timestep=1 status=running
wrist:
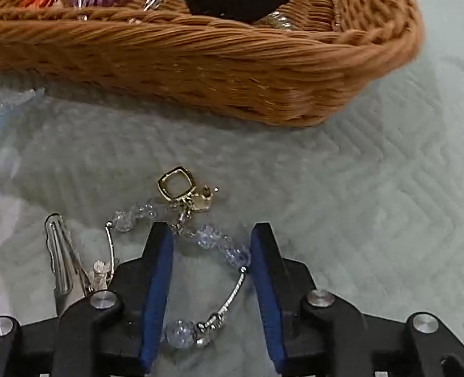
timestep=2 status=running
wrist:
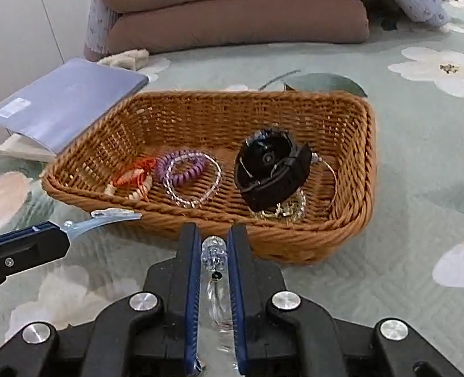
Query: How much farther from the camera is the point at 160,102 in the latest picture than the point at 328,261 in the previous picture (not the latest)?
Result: 283mm
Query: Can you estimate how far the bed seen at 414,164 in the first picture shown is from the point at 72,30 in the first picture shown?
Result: ~154mm
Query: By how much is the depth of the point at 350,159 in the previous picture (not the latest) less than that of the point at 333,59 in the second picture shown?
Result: 416mm
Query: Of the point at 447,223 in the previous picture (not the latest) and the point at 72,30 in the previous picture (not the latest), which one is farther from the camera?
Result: The point at 447,223 in the previous picture (not the latest)
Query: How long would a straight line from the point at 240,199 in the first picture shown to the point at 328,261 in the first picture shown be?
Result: ~42mm
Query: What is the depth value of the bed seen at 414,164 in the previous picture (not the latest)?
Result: ~145mm
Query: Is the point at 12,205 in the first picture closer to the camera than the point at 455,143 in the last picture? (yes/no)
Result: Yes
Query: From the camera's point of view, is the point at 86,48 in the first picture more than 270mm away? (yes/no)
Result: No
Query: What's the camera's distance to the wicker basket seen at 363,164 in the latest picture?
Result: ~244mm
